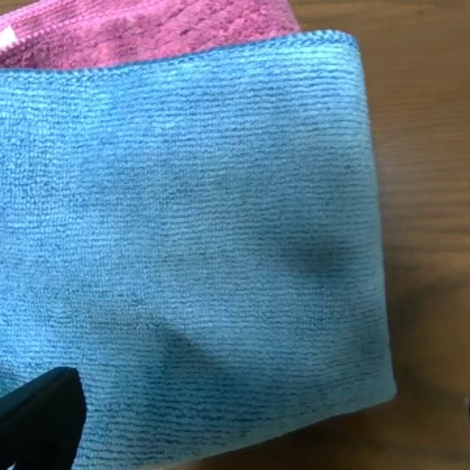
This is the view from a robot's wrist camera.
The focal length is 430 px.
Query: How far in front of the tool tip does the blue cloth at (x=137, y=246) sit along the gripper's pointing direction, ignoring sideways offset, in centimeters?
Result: 4.9 centimeters.
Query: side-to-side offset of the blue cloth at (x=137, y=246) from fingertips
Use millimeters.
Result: 41 millimeters left.
